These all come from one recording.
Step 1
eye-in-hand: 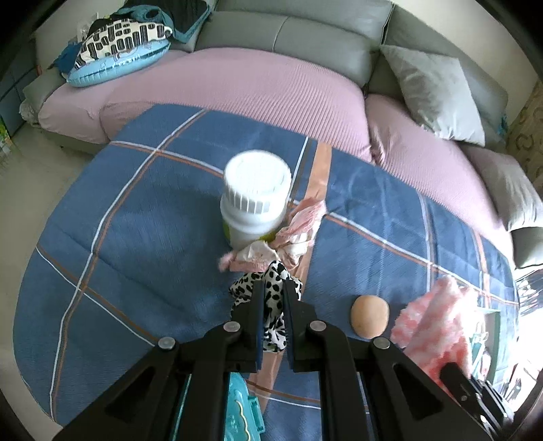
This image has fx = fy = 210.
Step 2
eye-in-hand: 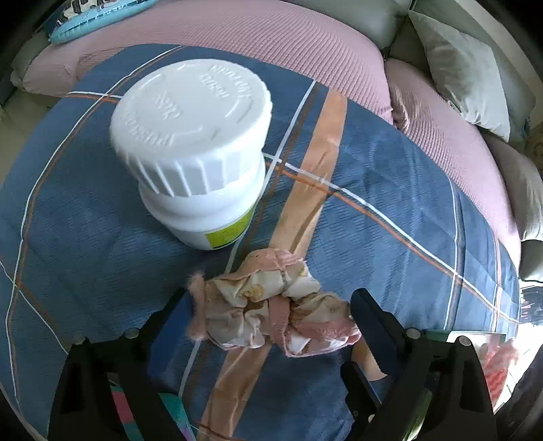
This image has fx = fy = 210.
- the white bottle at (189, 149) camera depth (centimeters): 4.3
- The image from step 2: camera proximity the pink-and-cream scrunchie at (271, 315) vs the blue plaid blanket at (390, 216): pink-and-cream scrunchie
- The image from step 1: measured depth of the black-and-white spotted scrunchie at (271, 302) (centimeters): 11.6
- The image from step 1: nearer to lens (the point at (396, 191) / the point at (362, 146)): point at (396, 191)
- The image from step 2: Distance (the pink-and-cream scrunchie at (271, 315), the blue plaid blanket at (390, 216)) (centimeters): 13.3
